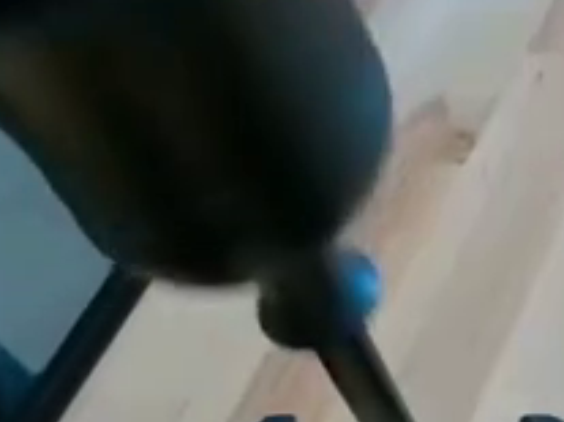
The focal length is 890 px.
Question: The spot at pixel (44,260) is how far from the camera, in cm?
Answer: 159.9 cm.

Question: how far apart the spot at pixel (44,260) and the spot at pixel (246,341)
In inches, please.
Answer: 52.7 in.

